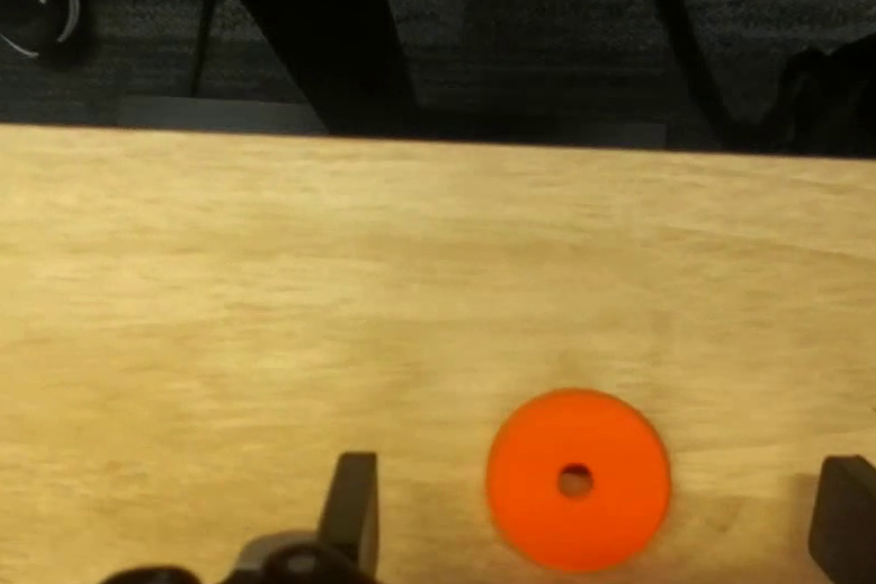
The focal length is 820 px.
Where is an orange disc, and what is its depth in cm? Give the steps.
Pixel: (578, 469)
Edge pixels: (486, 480), (670, 480)
Size in pixels = 670 − 486 = 184 px
Actual size ≈ 3.7 cm
Distance from the camera = focal length × actual size / size in pixels = 820 × 3.7 / 184 = 16.5 cm
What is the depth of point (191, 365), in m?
0.181
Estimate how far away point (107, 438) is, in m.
0.182
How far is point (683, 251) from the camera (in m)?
0.173
